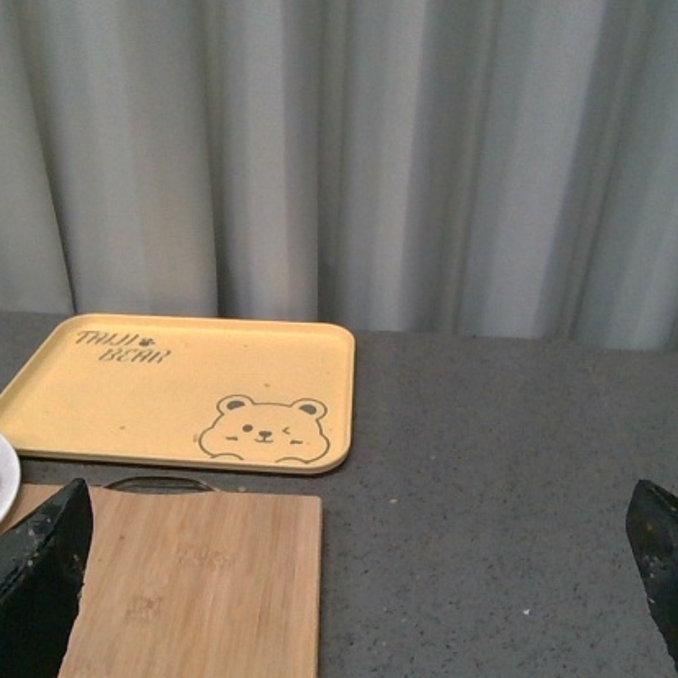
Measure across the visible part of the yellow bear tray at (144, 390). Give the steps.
True size ≈ 31.5 cm
Edge pixels: (8, 384), (350, 400)
Apparent size = √((350 − 8)² + (400 − 384)²) = 342 px
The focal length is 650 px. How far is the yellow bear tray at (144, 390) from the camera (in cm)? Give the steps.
Depth = focal length × true size / apparent size = 650 × 31.5 / 342 = 59.9 cm
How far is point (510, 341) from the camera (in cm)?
69.3
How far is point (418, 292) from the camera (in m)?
0.698
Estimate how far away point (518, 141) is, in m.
0.616
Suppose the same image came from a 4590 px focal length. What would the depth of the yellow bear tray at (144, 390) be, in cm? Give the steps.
Depth = focal length × true size / apparent size = 4590 × 31.5 / 342 = 422.8 cm
